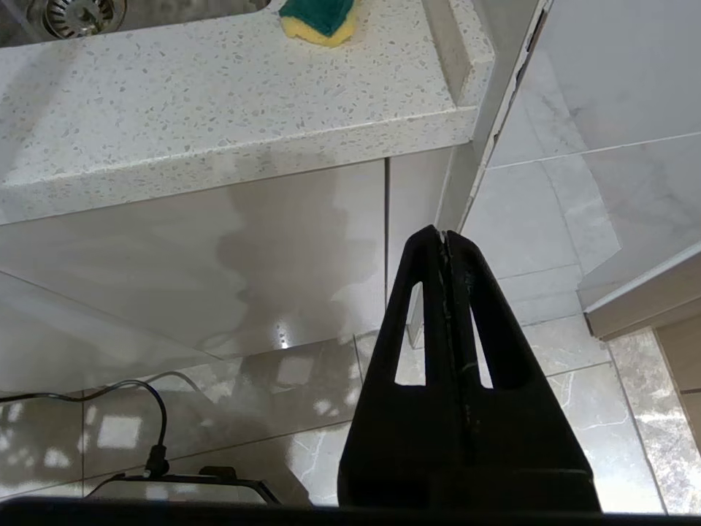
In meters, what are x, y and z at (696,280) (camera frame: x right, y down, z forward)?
(0.499, 0.025, 0.624)

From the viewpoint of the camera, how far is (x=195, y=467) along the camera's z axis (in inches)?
39.32

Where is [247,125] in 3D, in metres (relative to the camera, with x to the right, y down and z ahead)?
(-0.060, -0.081, 0.281)

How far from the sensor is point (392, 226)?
46.7 cm

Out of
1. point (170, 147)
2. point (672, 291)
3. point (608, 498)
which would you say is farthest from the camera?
point (608, 498)

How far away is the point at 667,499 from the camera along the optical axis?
2.862 feet

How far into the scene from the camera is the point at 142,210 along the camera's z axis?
0.36 metres

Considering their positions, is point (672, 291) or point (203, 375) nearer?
point (672, 291)

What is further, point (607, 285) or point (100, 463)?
point (100, 463)

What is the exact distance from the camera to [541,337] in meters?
0.97

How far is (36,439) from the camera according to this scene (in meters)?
1.04

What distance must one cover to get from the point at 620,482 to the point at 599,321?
32.9 cm

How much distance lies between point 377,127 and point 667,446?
99.0 cm

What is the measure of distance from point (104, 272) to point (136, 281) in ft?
0.13

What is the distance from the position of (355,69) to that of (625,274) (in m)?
0.63

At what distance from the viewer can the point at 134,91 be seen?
0.969 feet

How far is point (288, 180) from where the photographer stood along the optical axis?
1.153 ft

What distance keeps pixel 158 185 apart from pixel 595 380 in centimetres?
93.7

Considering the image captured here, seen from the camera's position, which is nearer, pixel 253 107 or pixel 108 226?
pixel 253 107

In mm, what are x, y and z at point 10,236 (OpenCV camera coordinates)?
(-247, -19, 365)

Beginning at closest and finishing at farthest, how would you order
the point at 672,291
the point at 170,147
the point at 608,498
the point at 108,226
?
the point at 170,147 → the point at 108,226 → the point at 672,291 → the point at 608,498

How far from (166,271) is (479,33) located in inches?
14.73

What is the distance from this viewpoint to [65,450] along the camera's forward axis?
3.382ft
